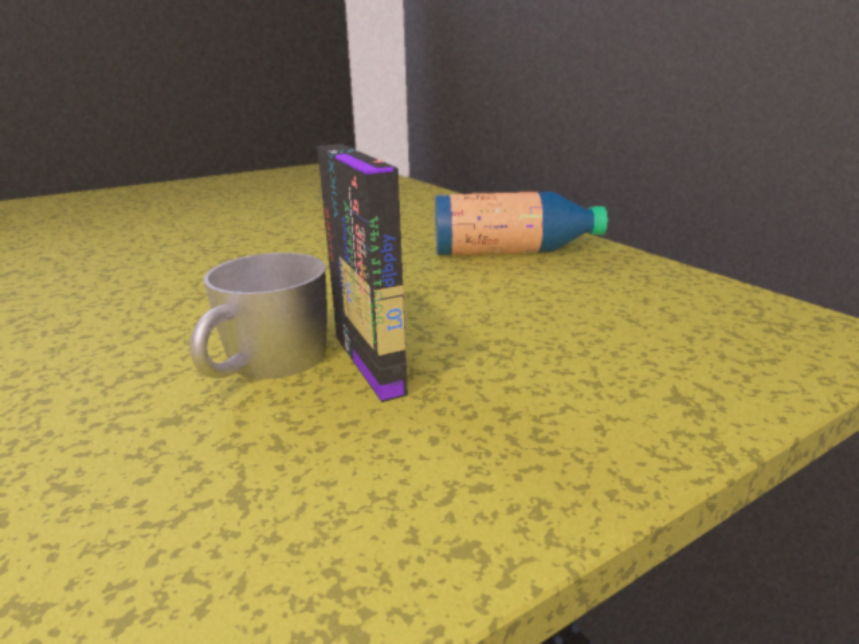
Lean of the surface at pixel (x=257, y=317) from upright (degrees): 3
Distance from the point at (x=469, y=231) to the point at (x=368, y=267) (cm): 27.2
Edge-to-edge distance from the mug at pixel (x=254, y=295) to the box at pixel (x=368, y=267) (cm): 0.5
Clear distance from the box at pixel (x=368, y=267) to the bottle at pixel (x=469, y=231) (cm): 17.5
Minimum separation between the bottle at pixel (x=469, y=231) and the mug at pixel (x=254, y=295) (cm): 19.0
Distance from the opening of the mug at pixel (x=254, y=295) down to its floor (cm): 6.3
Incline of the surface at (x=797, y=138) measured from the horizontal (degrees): 90
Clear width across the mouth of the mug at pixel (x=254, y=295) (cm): 7.6
